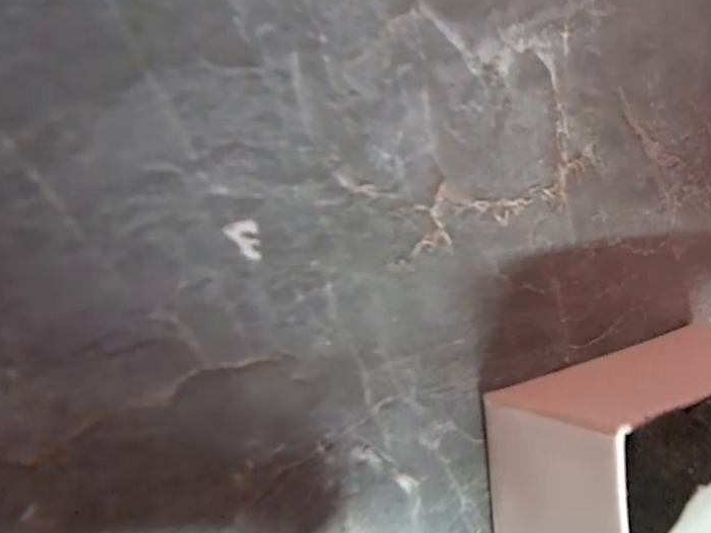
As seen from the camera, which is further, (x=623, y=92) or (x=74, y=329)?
(x=623, y=92)

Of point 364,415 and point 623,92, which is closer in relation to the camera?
point 364,415

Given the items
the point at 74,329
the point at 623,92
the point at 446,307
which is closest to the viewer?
the point at 74,329

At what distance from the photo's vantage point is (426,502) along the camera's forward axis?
0.121 m

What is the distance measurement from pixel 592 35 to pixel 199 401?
0.325ft

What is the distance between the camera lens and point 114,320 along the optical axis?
9.8 cm

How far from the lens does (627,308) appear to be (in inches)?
5.76

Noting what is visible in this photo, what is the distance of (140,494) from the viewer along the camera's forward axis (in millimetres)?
100

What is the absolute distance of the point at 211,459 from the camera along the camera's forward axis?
0.104 metres

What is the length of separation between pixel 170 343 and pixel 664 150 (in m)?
0.113

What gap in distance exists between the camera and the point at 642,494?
0.325ft

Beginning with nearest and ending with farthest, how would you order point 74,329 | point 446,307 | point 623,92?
point 74,329
point 446,307
point 623,92

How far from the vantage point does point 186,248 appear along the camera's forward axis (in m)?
0.102

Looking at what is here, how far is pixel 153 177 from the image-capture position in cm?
9.9

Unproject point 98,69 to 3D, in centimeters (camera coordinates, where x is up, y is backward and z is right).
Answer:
(2.2, -9.6, -2.9)

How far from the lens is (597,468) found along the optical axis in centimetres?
10.0

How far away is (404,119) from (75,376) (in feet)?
0.189

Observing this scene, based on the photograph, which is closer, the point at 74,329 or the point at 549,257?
the point at 74,329

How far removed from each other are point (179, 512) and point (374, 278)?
41mm

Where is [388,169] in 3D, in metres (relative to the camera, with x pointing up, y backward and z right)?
(0.015, -0.115, 0.006)

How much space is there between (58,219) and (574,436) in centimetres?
7.5

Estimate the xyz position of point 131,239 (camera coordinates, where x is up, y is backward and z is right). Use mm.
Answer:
(3, -99, -26)

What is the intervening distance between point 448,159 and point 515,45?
26 millimetres
